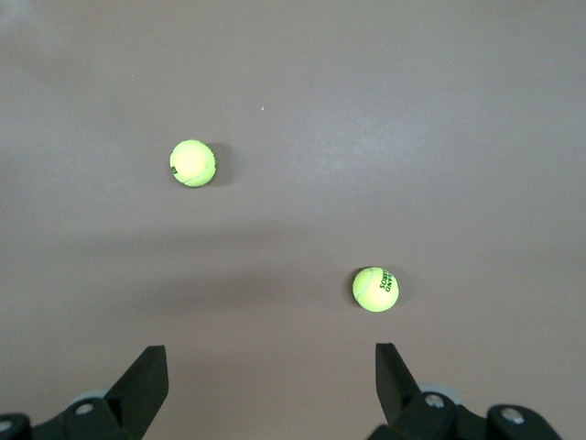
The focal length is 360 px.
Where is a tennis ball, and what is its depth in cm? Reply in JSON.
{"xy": [192, 159], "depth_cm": 50.9}
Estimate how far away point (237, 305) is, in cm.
58.3
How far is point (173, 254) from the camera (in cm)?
57.6
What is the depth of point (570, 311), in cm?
57.6
